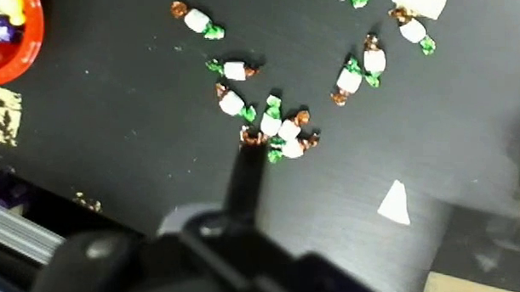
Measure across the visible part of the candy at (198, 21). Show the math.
True size ≈ 6.3 cm
Edge pixels: (172, 2), (221, 38)
Size in the image = sqrt((221 - 172)^2 + (38 - 2)^2) = 61 px
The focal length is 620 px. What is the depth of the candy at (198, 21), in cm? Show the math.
Depth = focal length * true size / size in the image = 620 * 6.3 / 61 = 64.0 cm
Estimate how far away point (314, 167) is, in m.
0.720
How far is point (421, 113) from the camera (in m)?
0.676
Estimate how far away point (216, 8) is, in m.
0.662
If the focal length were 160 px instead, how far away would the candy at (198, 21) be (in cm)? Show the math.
Depth = focal length * true size / size in the image = 160 * 6.3 / 61 = 16.5 cm
